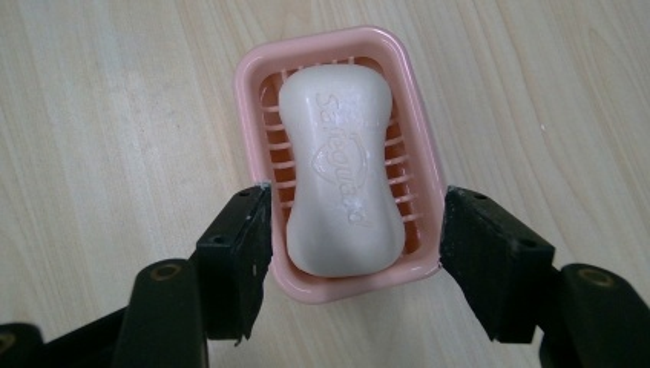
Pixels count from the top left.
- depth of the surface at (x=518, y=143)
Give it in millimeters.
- About 190 mm
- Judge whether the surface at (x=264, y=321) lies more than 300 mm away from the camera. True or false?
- False
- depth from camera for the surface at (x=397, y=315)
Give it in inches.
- About 6.9 in
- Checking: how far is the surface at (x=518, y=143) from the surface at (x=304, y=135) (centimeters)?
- About 13.1 cm
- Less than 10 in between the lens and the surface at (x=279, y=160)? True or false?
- True
